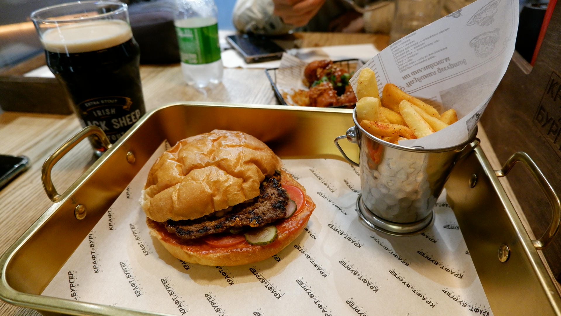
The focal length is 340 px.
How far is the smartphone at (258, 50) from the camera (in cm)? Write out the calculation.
Edges: (233, 48), (283, 48)
True size across the line of sight ≈ 10.1 cm
Apparent size = 283 - 233 = 50 px
Depth = focal length × true size / apparent size = 340 × 10.1 / 50 = 68.7 cm
